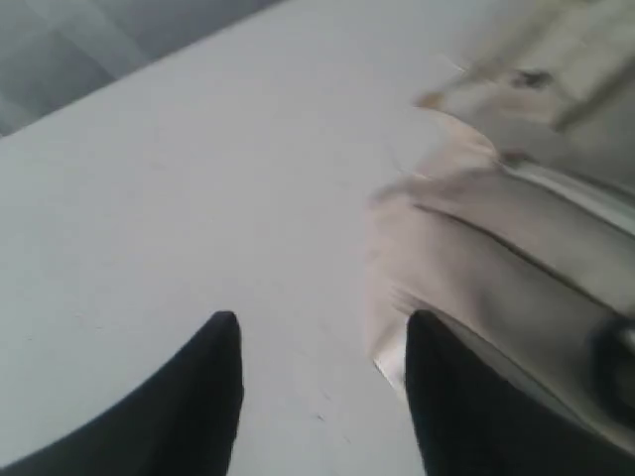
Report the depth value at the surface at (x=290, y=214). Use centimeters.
about 44.8 centimeters

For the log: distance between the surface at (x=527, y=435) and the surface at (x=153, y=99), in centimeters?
about 57.6 centimeters

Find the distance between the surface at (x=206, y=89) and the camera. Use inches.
about 21.7 inches

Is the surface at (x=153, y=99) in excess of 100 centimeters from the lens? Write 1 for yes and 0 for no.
0

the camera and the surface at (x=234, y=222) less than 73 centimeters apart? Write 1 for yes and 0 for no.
1

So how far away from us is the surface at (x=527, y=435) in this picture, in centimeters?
about 6.8 centimeters

